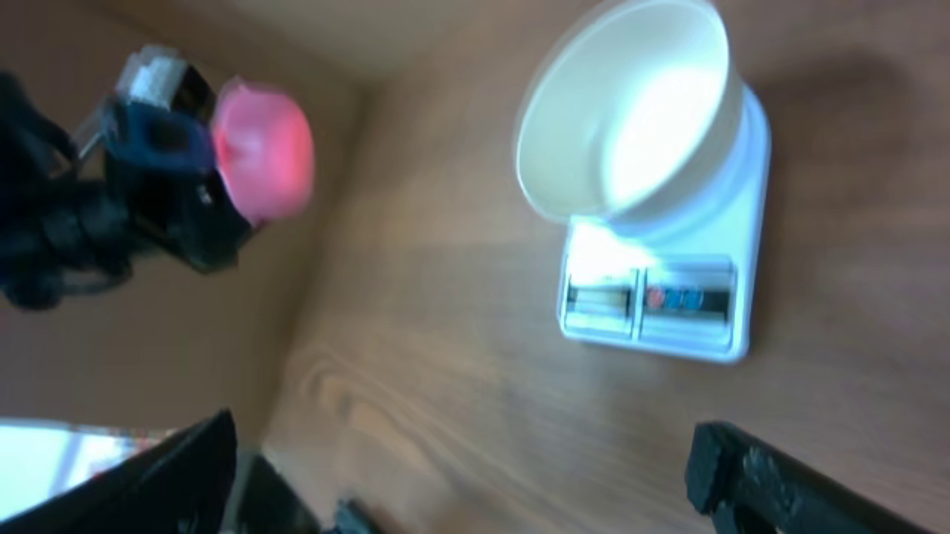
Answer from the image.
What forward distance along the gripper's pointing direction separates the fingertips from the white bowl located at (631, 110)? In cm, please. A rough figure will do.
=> To be level with the white bowl located at (631, 110), the gripper must still advance 33 cm.
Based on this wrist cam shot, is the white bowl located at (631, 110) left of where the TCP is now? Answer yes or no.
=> No.
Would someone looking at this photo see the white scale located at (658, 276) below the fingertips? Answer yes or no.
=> No.
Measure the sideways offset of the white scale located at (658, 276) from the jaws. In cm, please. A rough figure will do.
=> Measured sideways from the fingers, the position of the white scale located at (658, 276) is 14 cm right.
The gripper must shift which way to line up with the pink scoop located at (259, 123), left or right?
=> To bring the tool in line with the pink scoop located at (259, 123), nudge it left.
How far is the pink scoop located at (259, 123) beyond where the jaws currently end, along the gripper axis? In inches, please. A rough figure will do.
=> For the fingertips to be even with the pink scoop located at (259, 123), the arm must advance 8 in.
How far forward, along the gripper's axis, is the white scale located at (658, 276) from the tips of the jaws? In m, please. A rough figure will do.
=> Ignoring sideways offset, the white scale located at (658, 276) is ahead of the fingertips along the approach axis by 0.25 m.
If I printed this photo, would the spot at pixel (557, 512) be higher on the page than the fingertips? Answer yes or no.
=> No.
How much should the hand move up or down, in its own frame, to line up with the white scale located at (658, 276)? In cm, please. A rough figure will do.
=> The up/down move of the end effector in its own frame that lines it up with the white scale located at (658, 276) is 8 cm down.
